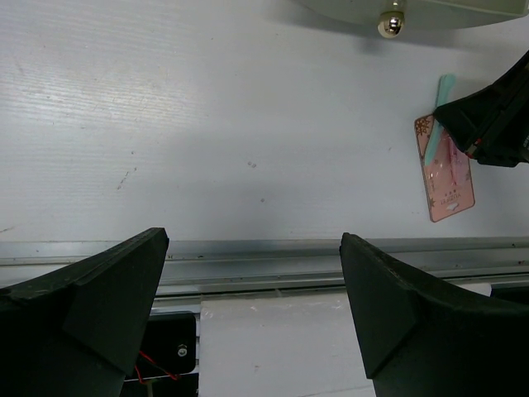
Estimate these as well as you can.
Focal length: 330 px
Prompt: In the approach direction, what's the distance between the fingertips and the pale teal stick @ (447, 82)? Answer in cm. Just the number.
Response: 26.7

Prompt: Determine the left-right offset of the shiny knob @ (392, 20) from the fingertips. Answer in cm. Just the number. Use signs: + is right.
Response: 11.5

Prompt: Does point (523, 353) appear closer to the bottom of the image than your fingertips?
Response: yes

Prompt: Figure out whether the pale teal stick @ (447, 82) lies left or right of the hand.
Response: right

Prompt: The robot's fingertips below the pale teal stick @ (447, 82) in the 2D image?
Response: yes

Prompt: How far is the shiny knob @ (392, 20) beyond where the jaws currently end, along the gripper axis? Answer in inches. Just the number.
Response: 8.5

